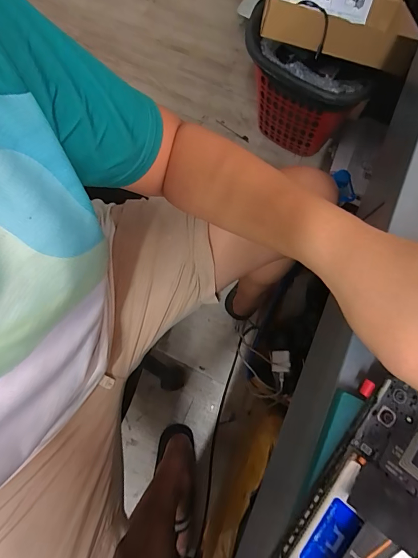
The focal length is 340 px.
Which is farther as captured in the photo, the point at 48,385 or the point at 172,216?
the point at 172,216

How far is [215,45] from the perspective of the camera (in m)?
1.084

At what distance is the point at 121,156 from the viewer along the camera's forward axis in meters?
0.293

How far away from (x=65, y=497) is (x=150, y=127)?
0.448 m

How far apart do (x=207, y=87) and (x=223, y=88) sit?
0.196 feet

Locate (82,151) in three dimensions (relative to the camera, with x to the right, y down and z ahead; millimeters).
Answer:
(-102, -108, 272)

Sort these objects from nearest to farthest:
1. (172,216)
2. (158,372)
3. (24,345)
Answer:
1. (24,345)
2. (172,216)
3. (158,372)

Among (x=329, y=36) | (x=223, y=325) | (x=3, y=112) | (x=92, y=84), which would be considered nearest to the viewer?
(x=3, y=112)

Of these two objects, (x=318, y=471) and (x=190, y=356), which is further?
(x=190, y=356)

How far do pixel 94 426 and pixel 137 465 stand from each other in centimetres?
50.8

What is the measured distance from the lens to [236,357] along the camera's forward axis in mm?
953

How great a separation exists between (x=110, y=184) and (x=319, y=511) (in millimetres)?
298

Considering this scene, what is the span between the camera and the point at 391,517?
205 millimetres

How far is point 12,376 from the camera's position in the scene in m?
0.309

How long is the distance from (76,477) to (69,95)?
44.9 centimetres

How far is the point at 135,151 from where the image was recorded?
0.984ft

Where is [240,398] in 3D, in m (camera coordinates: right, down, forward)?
(0.093, 0.302, 0.960)

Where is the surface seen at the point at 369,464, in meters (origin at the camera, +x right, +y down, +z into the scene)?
(0.097, 0.106, 0.212)

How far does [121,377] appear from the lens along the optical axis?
0.526m

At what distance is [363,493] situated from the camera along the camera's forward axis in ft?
0.687

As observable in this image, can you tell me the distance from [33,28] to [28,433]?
13.16 inches

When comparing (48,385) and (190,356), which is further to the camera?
(190,356)

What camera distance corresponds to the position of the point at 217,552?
2.162 feet
